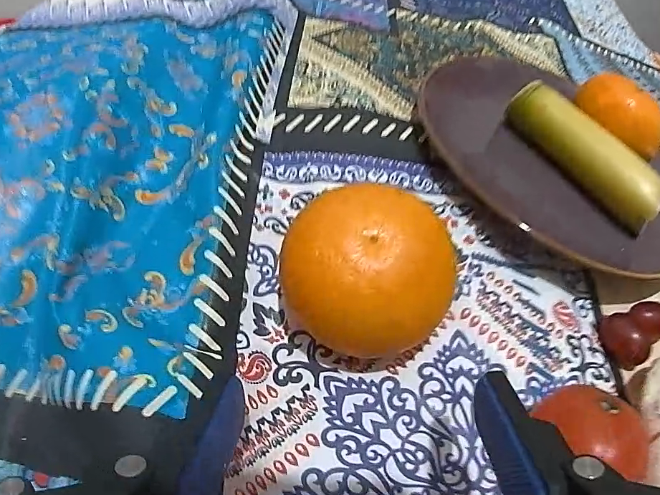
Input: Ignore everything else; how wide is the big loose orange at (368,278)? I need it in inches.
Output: 2.4in
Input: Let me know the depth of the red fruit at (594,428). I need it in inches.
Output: 4.6in
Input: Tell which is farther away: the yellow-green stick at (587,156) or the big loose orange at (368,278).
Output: the yellow-green stick
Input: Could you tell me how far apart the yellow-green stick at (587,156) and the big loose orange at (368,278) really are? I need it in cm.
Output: 15.9cm
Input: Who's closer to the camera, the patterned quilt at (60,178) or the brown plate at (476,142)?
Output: the patterned quilt
